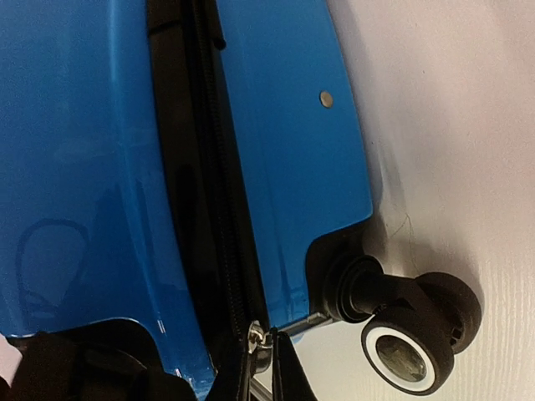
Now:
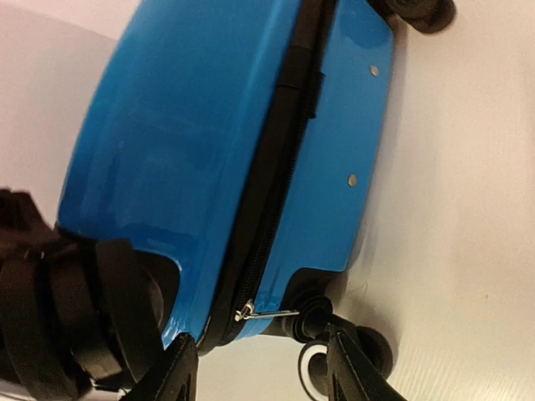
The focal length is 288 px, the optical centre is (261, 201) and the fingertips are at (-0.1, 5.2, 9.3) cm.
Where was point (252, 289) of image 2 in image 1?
[247, 308]
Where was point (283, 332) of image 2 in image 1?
[331, 317]
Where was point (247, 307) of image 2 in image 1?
[252, 333]
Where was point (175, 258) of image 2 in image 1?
[129, 317]
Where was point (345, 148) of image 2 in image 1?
[295, 63]
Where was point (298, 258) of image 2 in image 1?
[303, 231]
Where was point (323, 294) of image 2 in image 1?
[363, 253]
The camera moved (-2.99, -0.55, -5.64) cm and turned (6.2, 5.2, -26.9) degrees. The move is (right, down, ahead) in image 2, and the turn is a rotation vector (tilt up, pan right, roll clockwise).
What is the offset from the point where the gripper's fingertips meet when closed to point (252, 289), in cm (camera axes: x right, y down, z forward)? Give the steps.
Same point in image 1: (247, 308)
Lens distortion: small
With the camera's turn undone = (247, 308) rotated by (-6.2, -5.2, 26.9) degrees = (163, 320)
Shift in x = 163 − 252 = -89 px
Pixels from centre = 163 − 261 = -98 px
Depth = (focal length × move right − pixels from centre × move ahead) ÷ shift = (288 × (-2.99) − (-98) × (-5.64)) ÷ (-89) = (-861.12 − 552.72) ÷ (-89) = -1413.84 ÷ (-89) = 15.9 cm
Right of the camera ≈ -0.5 cm
Down from the camera ≈ 5.0 cm
Offset = (right, down, depth) − fingertips = (-0.5, 5.0, 15.9) − (-0.1, 5.2, 9.3) = (-0.4, -0.2, 6.6) cm
Is that point where the fingertips would close? no
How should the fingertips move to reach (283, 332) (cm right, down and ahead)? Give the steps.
Same point in image 1: (331, 317)
Lens distortion: significant, but it mostly cancels in the depth
With the camera's turn undone = (331, 317) rotated by (-6.2, -5.2, 26.9) degrees = (238, 367)
Shift in x = 238 − 283 = -45 px
Pixels from centre = 238 − 261 = -23 px
Depth = (focal length × move right − pixels from centre × move ahead) ÷ shift = (288 × (-2.99) − (-23) × (-5.64)) ÷ (-45) = (-861.12 − 129.72) ÷ (-45) = -990.84 ÷ (-45) = 22.0 cm
Right of the camera ≈ 1.8 cm
Down from the camera ≈ 10.8 cm
Offset = (right, down, depth) − fingertips = (1.8, 10.8, 22.0) − (-0.1, 5.2, 9.3) = (1.9, 5.6, 12.7) cm
Is that point where the fingertips would close? no
